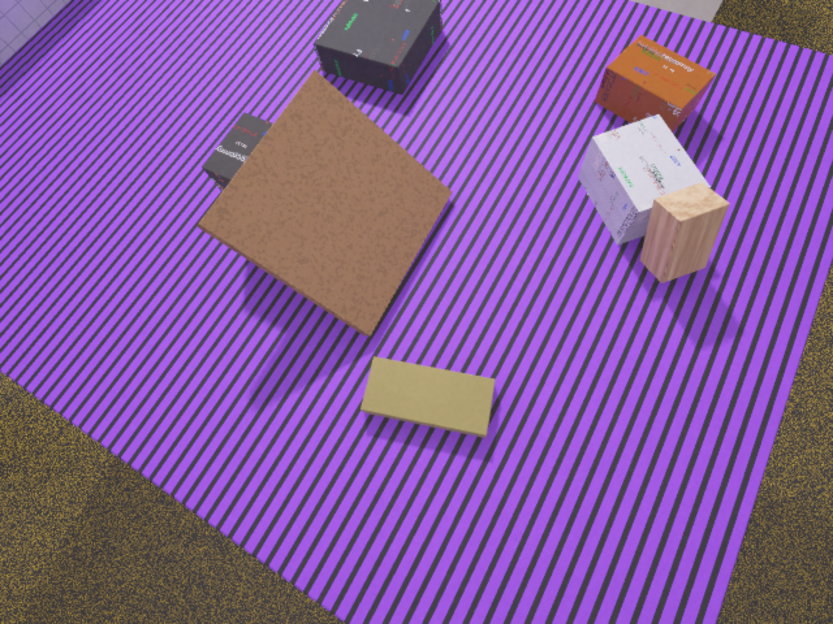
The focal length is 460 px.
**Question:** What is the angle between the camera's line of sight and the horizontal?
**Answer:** 69 deg

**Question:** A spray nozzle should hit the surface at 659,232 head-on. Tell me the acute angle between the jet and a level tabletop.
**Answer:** 0 deg

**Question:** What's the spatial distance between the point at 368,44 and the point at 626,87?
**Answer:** 28 cm

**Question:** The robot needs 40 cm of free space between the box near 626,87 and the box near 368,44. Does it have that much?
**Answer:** no

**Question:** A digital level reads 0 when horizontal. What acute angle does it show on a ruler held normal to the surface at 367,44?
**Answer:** 90 deg

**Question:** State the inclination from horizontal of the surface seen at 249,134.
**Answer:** 0 deg

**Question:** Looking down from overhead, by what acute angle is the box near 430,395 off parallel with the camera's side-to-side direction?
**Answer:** 12 deg

